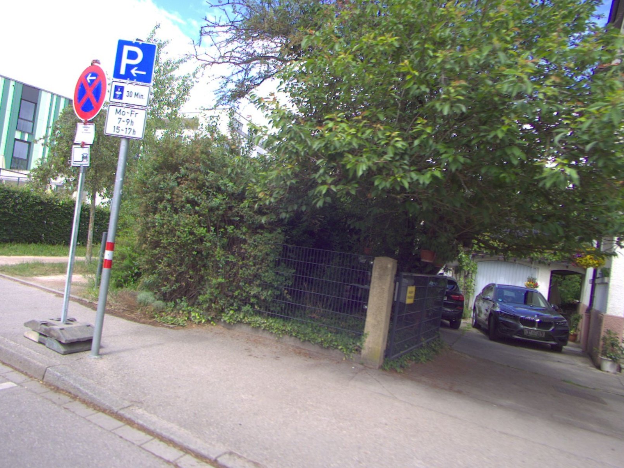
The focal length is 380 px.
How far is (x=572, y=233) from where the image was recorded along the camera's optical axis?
556cm

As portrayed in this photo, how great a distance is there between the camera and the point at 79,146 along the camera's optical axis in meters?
9.79

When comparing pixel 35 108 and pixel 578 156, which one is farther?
pixel 35 108

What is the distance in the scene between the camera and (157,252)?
609 centimetres

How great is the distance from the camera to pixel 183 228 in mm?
5802

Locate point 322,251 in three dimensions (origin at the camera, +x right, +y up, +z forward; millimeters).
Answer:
(259, -424, 9614)

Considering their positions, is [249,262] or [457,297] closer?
[249,262]

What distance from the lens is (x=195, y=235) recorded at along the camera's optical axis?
592 cm

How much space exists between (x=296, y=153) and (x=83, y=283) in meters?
6.19

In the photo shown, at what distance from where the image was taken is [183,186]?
229 inches

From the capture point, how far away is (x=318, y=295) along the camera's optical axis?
26.3 ft

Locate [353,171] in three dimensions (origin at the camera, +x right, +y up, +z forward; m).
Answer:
(0.40, 0.58, 3.76)

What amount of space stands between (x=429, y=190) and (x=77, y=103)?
3.92 m

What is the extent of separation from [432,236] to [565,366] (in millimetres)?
4872

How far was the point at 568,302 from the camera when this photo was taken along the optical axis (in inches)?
819

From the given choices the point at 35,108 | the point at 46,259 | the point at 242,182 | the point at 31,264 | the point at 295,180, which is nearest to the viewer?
the point at 295,180

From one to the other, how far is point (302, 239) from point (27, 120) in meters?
35.6

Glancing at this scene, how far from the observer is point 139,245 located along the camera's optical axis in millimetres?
6316

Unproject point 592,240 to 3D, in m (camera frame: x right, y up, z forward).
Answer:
(3.53, -0.08, 4.97)

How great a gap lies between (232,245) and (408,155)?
323 cm

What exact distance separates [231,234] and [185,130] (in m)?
1.70

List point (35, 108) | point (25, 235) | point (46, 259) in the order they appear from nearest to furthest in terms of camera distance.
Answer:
point (46, 259) → point (25, 235) → point (35, 108)

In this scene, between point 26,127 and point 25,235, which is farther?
point 26,127
